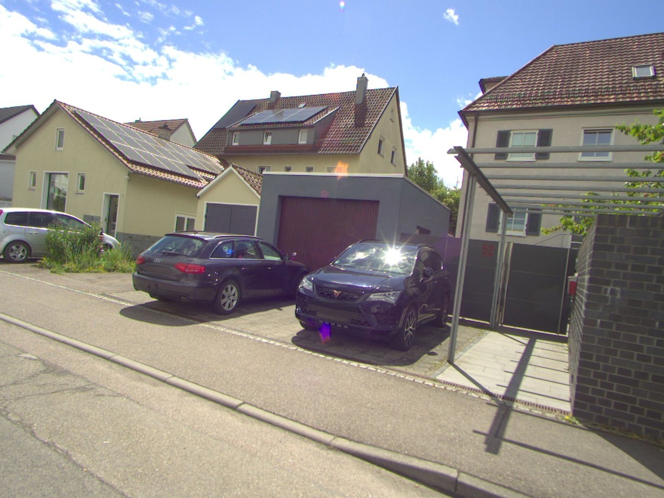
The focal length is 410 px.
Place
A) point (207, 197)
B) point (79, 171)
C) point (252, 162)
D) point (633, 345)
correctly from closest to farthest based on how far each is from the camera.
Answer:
point (633, 345) → point (207, 197) → point (79, 171) → point (252, 162)

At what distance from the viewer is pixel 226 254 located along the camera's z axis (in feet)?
24.7

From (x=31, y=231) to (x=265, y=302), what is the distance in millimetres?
7905

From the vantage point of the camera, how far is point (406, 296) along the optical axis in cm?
582

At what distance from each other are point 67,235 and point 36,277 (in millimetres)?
2317

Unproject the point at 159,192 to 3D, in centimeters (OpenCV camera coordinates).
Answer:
(-759, -238, 1783)

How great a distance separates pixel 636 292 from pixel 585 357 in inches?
29.7

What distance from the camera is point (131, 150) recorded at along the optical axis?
17410mm

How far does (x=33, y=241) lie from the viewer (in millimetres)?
11723

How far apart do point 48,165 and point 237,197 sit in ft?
38.7

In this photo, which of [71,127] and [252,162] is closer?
[71,127]

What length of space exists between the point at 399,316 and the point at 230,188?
9.73 meters

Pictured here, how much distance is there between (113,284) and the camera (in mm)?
9530

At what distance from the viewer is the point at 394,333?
5742 millimetres

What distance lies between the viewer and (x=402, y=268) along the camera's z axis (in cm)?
771

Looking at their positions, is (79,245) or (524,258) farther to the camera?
(79,245)

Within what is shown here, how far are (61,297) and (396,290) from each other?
20.8ft

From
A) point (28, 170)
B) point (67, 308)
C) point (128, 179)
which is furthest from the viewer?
point (28, 170)

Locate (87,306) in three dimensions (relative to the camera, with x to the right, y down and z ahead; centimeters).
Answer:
(-433, 98, 706)

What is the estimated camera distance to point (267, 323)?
7.08 meters

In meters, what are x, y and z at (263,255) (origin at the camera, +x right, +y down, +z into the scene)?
(-1.43, 0.14, 8.44)

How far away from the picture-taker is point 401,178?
10.5 metres

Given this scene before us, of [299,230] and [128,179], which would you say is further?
[128,179]
